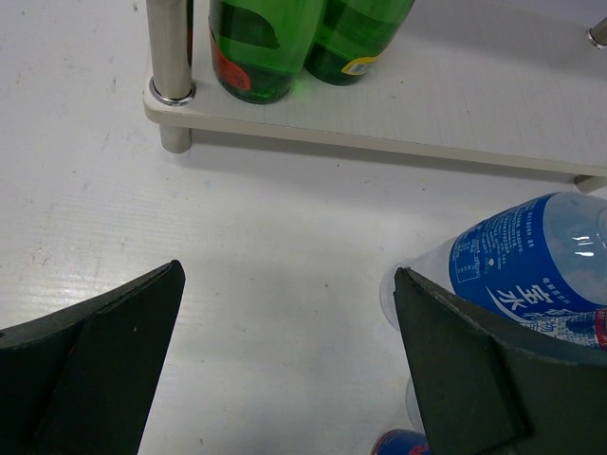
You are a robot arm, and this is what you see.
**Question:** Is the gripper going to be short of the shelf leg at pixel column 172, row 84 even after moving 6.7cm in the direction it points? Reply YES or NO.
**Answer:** YES

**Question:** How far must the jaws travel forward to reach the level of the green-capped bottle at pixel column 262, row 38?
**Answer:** Approx. 14.1cm.

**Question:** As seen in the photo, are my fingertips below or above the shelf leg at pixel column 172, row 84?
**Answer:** In the photo, the fingertips are below the shelf leg at pixel column 172, row 84.

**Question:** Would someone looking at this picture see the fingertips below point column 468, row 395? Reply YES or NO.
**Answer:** NO.

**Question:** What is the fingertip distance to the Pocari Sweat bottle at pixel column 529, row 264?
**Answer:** roughly 12.0cm

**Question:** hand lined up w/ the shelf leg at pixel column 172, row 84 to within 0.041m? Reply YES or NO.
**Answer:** NO

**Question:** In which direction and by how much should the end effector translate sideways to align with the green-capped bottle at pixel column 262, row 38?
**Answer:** 1.9cm left, roughly.

